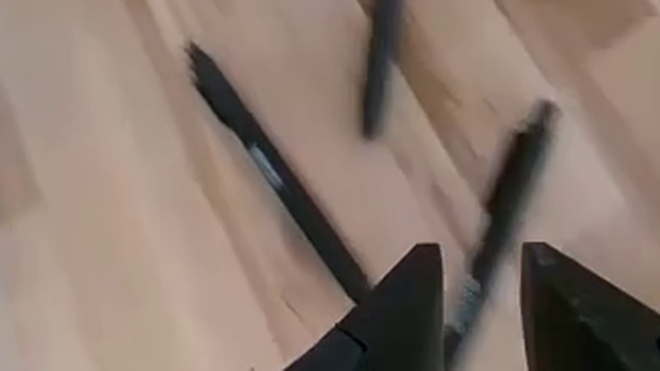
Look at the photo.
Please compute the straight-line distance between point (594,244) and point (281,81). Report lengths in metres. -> 0.140 m.
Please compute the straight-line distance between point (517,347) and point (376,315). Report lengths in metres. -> 0.148 m.
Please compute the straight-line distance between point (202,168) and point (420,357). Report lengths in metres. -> 0.226 m.
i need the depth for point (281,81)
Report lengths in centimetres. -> 27.3 cm.
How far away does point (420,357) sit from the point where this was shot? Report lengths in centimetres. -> 7.0 cm.
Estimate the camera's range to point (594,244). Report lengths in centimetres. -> 20.3 cm.
